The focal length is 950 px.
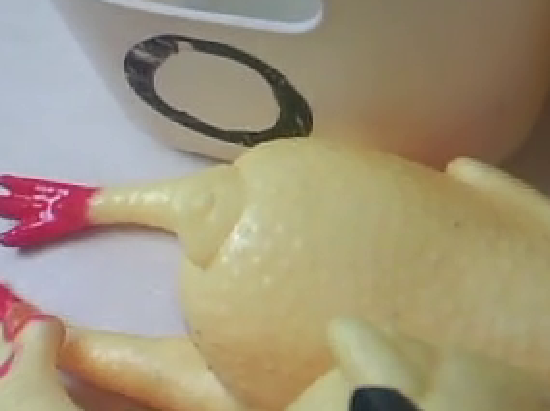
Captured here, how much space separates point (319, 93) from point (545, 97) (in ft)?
0.28

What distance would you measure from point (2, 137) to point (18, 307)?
0.09 metres

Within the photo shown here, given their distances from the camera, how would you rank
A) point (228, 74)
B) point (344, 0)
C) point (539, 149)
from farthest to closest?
point (539, 149) → point (228, 74) → point (344, 0)

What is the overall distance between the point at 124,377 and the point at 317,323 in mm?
81

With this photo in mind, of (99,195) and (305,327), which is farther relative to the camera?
(99,195)

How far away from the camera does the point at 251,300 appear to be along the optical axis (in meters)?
0.23

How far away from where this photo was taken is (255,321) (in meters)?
0.23

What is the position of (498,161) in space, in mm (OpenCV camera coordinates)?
(69, -14, 308)

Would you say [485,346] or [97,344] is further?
[97,344]

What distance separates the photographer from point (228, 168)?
0.25 m

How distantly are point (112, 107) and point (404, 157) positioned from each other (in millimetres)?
130

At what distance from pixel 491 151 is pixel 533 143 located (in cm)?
2.6

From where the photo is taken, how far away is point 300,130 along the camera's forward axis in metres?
0.29

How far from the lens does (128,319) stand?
313 mm

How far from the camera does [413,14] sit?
229 millimetres

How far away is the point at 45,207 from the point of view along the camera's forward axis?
33.2 cm

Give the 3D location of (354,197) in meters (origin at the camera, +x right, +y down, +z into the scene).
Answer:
(0.019, -0.002, 0.237)

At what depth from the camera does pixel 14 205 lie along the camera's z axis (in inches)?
13.16

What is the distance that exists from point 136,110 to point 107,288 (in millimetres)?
63

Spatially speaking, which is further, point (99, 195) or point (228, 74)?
point (99, 195)

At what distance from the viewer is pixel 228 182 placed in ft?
0.79

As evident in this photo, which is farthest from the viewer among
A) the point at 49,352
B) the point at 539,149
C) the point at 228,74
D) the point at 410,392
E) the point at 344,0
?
the point at 539,149

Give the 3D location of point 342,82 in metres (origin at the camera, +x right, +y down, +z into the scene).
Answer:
(0.018, -0.033, 0.257)
